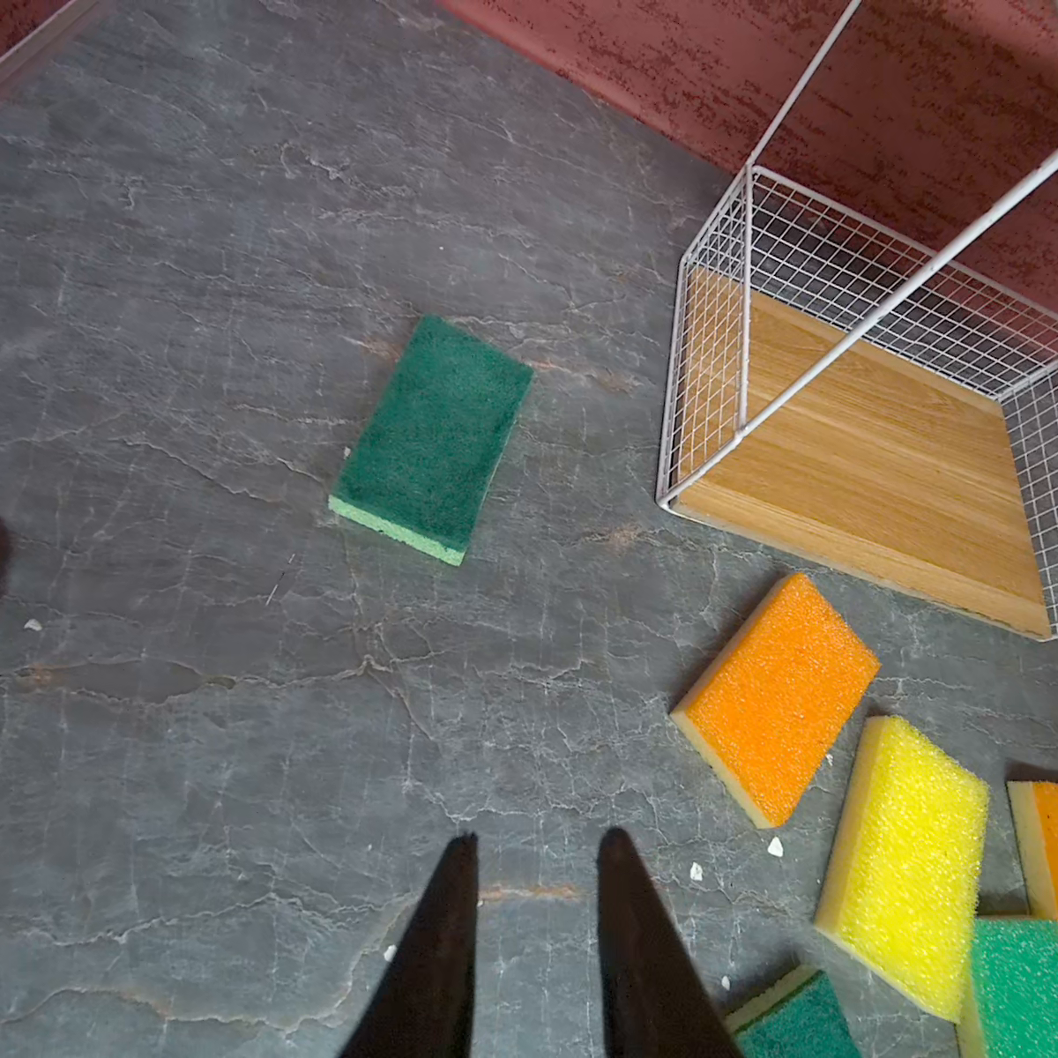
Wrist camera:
The longest side of the yellow sponge at pixel (900,890) is approximately 114 mm.
The yellow sponge at pixel (900,890) is approximately 80 mm in width.
The orange sponge at pixel (765,711) is roughly 74 mm across.
The distance between the lens and the orange sponge at pixel (765,711) is 308 mm.
